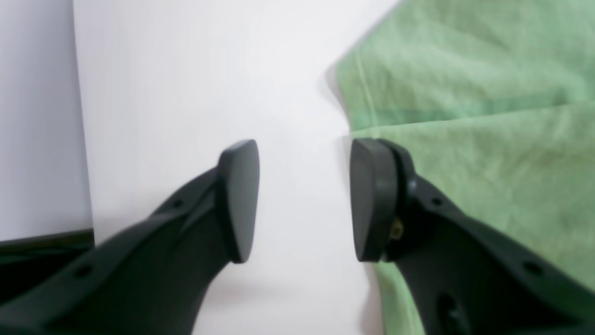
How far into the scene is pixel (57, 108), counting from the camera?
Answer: About 0.388m.
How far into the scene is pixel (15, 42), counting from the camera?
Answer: About 0.359m.
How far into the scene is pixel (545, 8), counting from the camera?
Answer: About 0.165m.
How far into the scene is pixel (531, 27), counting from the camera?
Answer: About 0.168m.
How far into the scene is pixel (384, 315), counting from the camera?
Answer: About 0.202m.
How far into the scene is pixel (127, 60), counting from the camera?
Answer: About 0.331m.
